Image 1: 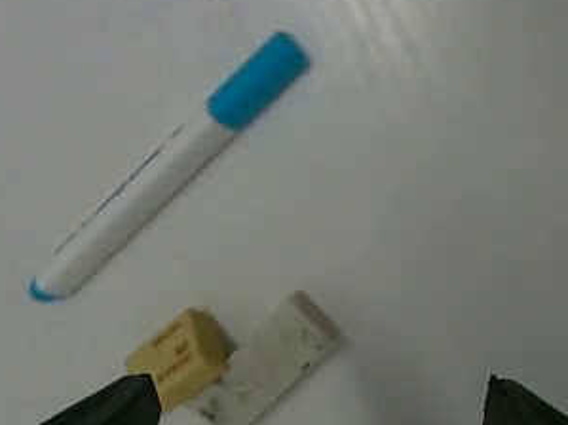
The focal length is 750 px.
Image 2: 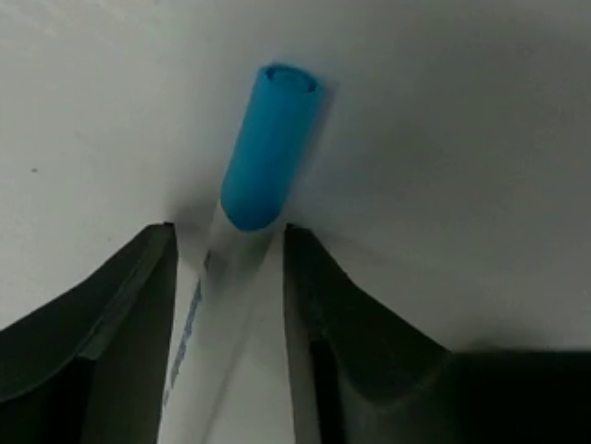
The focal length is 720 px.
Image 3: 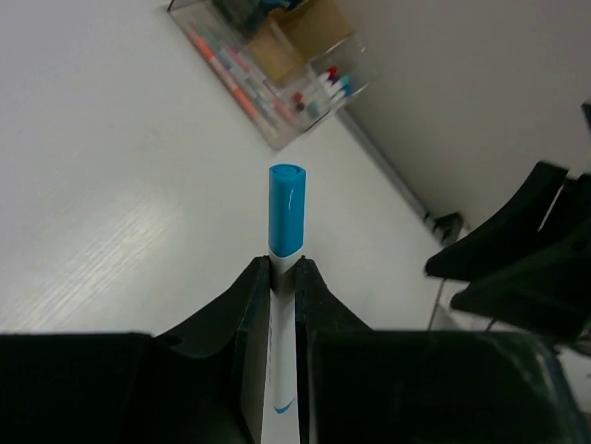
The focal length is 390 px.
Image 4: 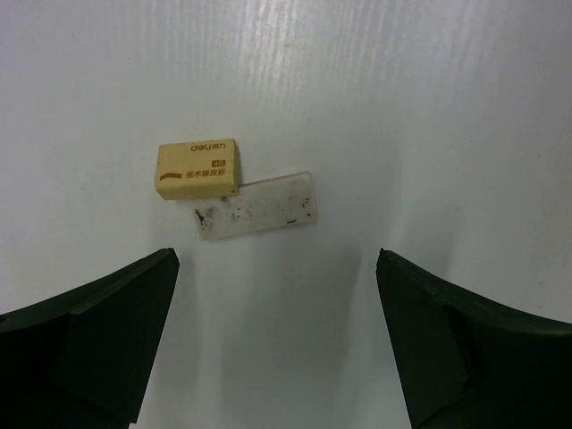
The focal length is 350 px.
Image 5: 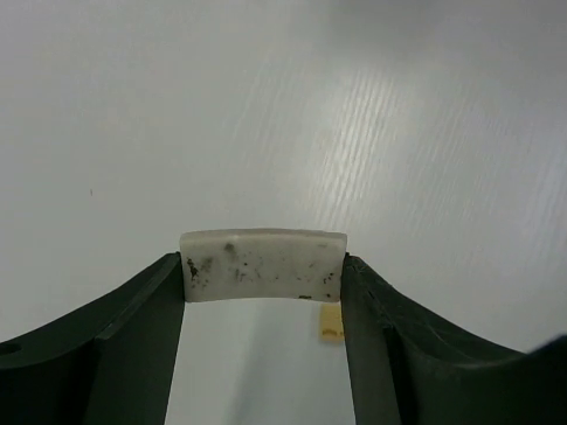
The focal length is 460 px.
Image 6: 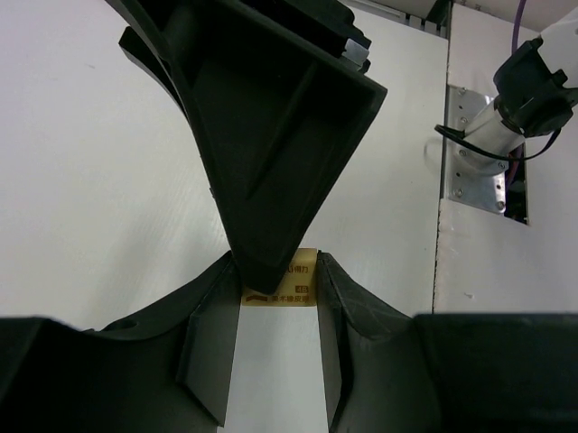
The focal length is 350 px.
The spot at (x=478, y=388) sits 30 mm from the camera.
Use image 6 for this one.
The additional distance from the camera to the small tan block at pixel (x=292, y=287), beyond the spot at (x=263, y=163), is 21 mm.
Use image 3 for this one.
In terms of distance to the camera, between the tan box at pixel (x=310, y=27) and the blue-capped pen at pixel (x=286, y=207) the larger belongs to the tan box.
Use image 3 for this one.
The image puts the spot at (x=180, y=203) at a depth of 426 mm.
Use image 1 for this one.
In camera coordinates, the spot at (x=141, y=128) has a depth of 241 mm.
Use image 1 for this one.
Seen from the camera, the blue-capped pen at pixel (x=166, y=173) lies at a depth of 237 mm.
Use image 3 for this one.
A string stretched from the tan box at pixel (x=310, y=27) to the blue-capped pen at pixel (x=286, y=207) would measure 613 mm.
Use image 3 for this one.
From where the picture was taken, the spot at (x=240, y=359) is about 65 mm away.
